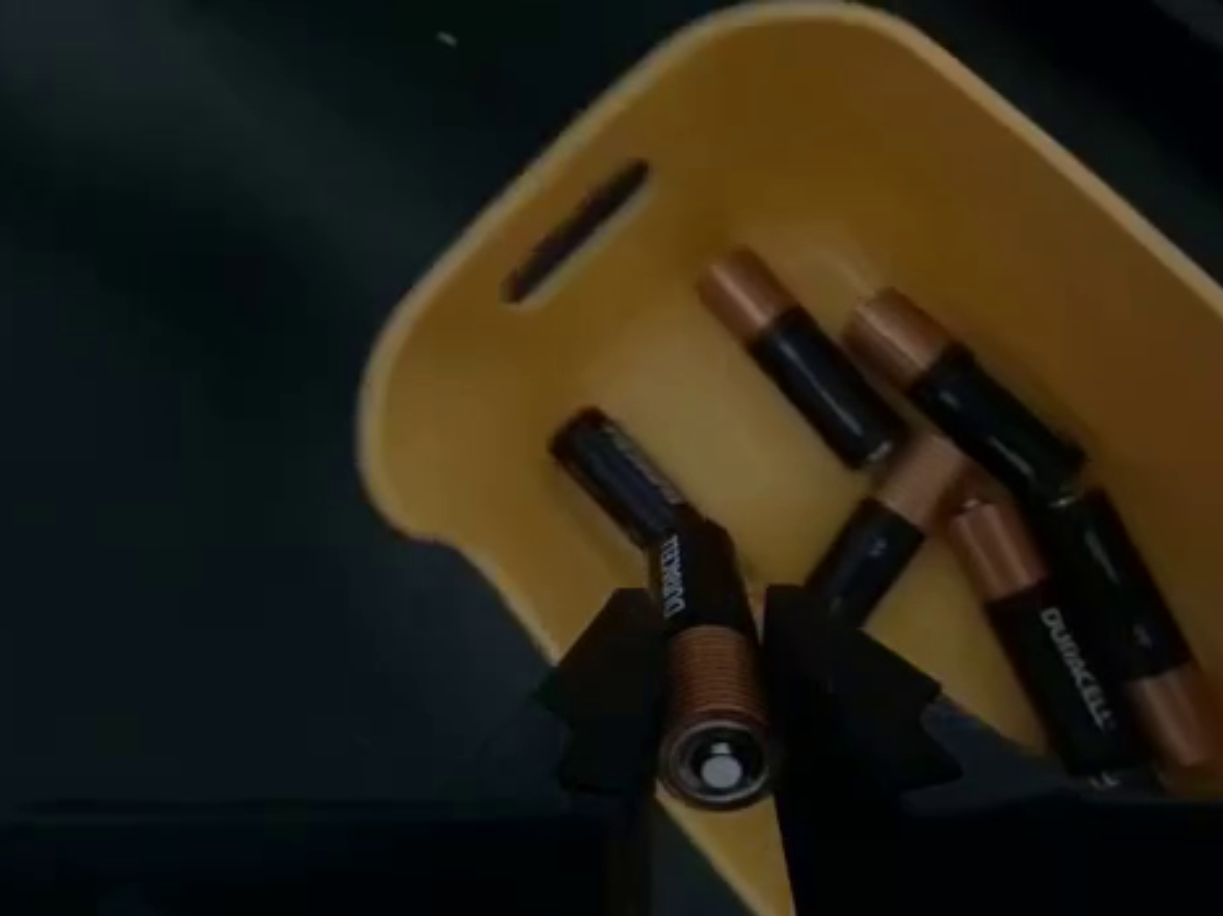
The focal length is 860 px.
how long is the thing, the copper-topped battery seen at (744, 292)
Reply in plain English.

The span of the copper-topped battery seen at (744, 292) along its longest direction is 5.1 cm.

Measure longest side of the dark battery seen at (901, 345). Reply in plain English.

Taking its longest dimension, the dark battery seen at (901, 345) measures about 5.0 cm.

The yellow bin and the copper-topped battery seen at (744, 292): which of them is farther from the lens? Reply in plain English.

Comparing the copper-topped battery seen at (744, 292) and the yellow bin, the more distant object is the copper-topped battery.

Am I right that the copper-topped battery seen at (744, 292) is wider than 3.2 cm? True or false?

False

the dark battery seen at (901, 345), width
Reply in plain English.

The width across the dark battery seen at (901, 345) works out to 1.3 cm.

